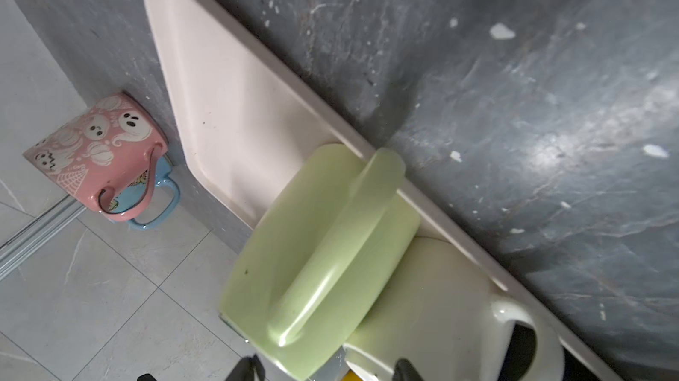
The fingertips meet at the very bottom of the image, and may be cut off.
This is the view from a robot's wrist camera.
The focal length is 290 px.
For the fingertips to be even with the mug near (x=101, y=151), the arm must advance 0.254 m.
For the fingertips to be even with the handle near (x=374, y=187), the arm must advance 0.040 m.
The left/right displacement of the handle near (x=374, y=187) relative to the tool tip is 0.021 m to the right.
